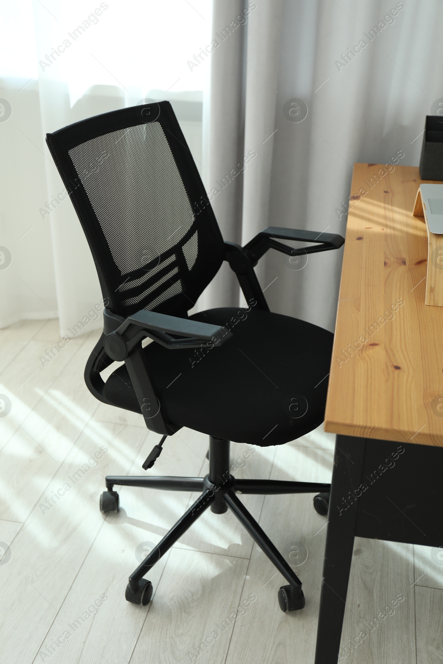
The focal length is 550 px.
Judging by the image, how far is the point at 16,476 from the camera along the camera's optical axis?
1852mm

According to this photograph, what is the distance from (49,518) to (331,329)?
1.31 metres

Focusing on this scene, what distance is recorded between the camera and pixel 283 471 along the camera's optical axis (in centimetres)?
190

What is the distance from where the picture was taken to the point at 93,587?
4.93 feet

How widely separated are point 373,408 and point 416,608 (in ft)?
2.94

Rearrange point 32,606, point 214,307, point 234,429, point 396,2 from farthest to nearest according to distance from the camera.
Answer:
point 214,307
point 396,2
point 32,606
point 234,429

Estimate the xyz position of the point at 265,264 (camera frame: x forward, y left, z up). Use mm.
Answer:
(2281, -180, 280)

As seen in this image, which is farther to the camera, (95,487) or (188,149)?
(95,487)

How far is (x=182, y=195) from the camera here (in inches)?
59.5

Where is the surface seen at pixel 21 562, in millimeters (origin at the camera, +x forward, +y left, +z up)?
(1565, 567, -654)

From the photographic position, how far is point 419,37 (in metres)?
1.86

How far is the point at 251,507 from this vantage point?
1755 millimetres

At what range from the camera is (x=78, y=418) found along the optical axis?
83.2 inches

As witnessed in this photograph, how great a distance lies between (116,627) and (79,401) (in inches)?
38.1

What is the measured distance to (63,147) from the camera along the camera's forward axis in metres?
1.17

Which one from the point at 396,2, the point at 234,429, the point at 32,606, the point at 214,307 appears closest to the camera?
the point at 234,429

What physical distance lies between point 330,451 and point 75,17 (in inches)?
74.4

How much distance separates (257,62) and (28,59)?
999 millimetres

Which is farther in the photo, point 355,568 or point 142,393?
point 355,568

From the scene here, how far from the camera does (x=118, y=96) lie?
2244 mm

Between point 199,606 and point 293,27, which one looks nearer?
point 199,606

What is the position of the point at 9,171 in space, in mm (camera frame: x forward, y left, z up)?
(2441, 936, 711)

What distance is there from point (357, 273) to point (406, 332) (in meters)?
0.27
